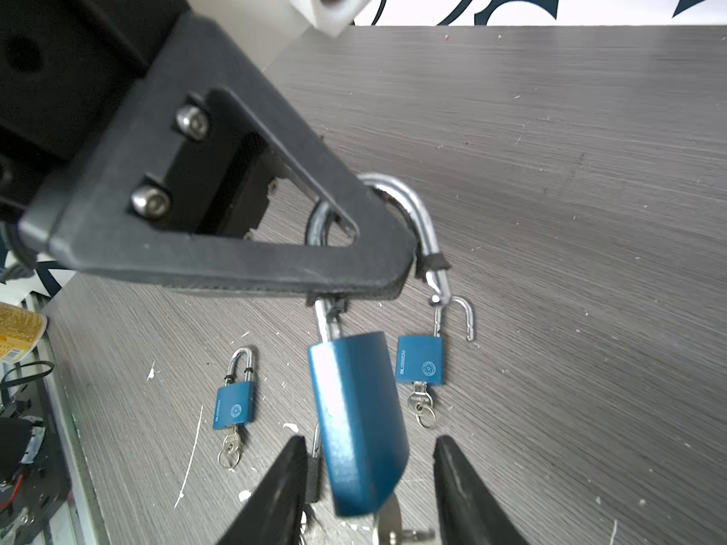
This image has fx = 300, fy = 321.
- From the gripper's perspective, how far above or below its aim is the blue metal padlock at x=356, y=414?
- Up by 2.7 cm.
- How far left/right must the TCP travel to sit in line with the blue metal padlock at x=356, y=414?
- Left by 0.3 cm.
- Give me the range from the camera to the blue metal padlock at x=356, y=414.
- 7.3 cm.
